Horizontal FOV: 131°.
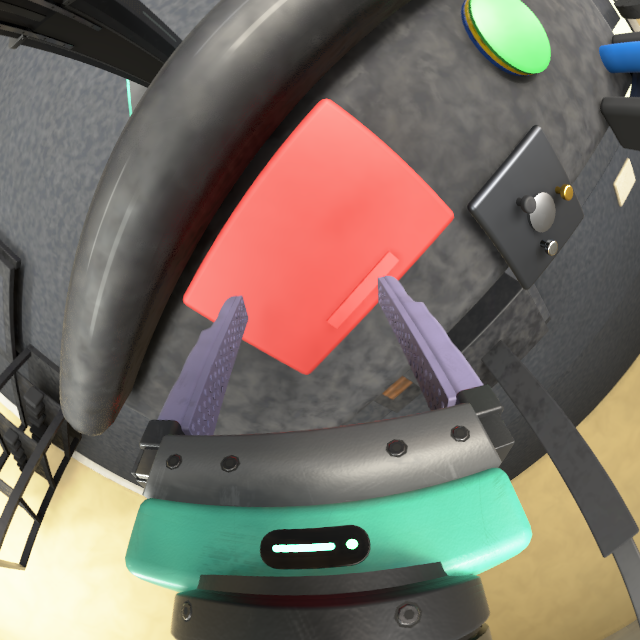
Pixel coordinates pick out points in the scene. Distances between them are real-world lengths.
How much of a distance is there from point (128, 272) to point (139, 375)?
0.35m

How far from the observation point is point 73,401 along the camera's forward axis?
1.058ft

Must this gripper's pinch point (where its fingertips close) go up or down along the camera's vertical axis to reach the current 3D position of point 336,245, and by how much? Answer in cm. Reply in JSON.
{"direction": "up", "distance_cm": 5.9}

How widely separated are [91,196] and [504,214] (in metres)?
1.60

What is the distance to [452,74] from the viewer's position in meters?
0.27

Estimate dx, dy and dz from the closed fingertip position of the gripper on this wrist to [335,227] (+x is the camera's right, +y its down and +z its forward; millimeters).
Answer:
(20, -75, 88)

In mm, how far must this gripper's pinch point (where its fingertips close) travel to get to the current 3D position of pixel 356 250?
122

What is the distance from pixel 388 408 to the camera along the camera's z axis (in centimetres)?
170.1

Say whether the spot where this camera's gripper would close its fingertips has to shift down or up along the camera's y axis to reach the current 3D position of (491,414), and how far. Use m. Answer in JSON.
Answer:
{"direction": "down", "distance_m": 0.041}

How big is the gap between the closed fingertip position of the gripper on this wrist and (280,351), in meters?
0.17

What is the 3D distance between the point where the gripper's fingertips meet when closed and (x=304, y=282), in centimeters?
11.7

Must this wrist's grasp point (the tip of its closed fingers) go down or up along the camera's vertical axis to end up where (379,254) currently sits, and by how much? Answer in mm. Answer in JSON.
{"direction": "up", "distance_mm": 53}

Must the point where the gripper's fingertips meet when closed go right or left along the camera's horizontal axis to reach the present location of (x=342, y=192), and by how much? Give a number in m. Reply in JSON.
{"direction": "right", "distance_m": 0.026}

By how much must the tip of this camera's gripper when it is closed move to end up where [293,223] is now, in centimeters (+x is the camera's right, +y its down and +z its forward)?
(-2.0, -7.7, 8.4)

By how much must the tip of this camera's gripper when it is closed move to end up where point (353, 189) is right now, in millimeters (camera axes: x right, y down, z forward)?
(36, -107, 71)

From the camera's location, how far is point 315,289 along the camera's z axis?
28.7cm

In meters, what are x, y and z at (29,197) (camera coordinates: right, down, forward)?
(-1.663, -0.701, 0.861)

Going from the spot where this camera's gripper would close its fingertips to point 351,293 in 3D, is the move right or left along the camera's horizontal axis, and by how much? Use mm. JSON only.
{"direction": "right", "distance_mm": 38}

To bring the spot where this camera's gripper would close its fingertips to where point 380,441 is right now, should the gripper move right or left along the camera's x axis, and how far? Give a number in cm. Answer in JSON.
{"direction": "right", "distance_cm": 1.9}

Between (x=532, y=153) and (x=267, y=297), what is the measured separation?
0.46m
